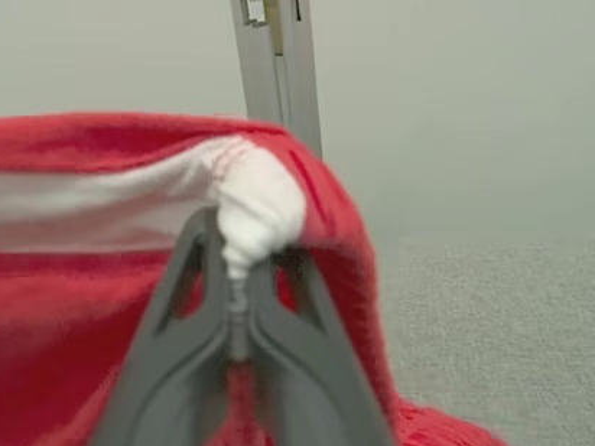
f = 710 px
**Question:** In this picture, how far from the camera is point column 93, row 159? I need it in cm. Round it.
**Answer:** About 10 centimeters

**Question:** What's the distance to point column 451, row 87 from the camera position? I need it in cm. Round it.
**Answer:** About 73 centimeters

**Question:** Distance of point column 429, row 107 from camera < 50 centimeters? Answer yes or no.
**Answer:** No

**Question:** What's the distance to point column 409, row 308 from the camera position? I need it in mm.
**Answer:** About 403 millimeters

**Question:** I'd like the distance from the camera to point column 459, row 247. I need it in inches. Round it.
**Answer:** About 18 inches

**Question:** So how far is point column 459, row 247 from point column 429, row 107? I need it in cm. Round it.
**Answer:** About 30 centimeters

